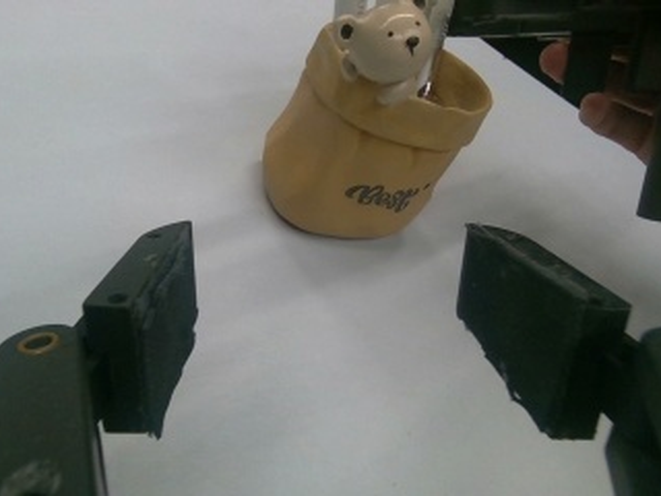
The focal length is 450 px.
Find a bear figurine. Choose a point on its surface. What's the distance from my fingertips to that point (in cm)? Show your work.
Where the fingertips would meet: pixel (323, 256), depth ≈ 11.2 cm
Bear figurine: pixel (385, 36), depth ≈ 14.3 cm
Ahead = object depth - fingertip depth = 14.3 - 11.2 = 3.1 cm
Right of the fingertips ≈ 2.3 cm
Down from the fingertips ≈ -7.0 cm
Distance = sqrt(ahead^2 + right^2 + down^2) = sqrt(3.1^2 + 2.3^2 + (-7.0)^2) = 8.0 cm
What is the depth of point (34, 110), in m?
0.213
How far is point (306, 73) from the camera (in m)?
0.194
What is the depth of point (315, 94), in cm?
18.2
